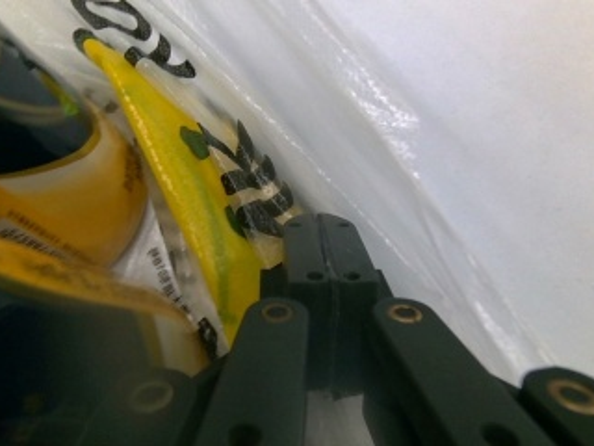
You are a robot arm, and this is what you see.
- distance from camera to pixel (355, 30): 15 cm
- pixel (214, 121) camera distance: 15 cm
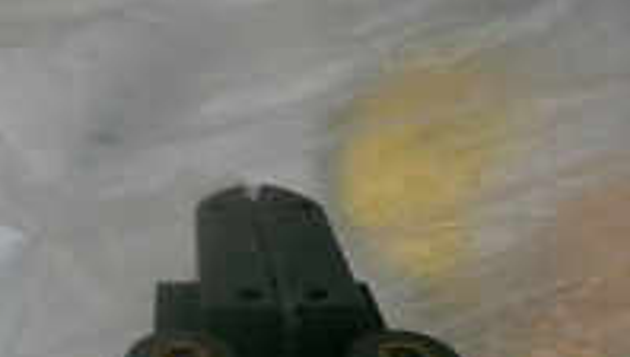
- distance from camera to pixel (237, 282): 8 cm
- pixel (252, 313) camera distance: 8 cm
